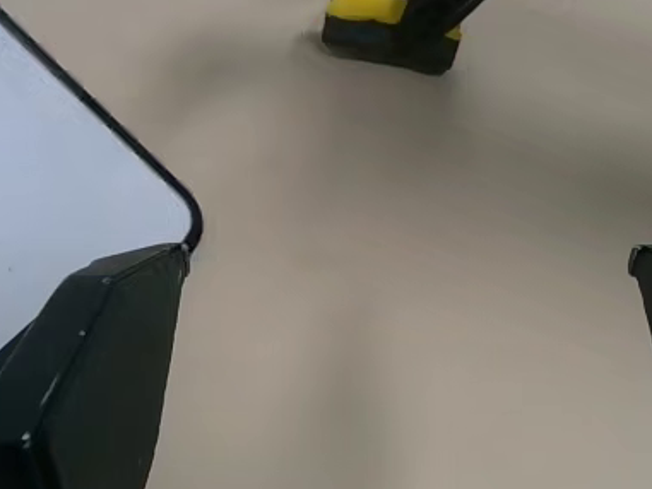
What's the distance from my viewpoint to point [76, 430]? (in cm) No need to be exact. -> 7 cm
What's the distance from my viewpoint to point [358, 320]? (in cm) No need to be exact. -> 22 cm
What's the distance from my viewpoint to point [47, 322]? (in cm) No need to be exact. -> 7 cm
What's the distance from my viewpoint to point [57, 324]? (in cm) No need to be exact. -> 7 cm
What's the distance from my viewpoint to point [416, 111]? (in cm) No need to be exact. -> 32 cm
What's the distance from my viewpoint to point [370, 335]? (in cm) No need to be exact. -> 22 cm
